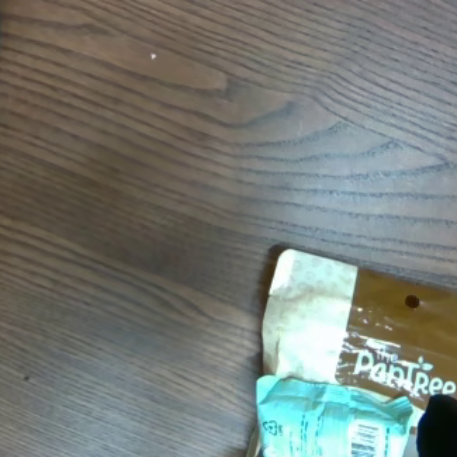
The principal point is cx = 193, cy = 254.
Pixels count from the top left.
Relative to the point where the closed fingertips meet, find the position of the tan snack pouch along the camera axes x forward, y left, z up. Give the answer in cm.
14.8, -9.9, -0.8
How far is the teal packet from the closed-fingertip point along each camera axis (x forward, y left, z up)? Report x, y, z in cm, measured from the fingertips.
14.1, -7.4, -5.8
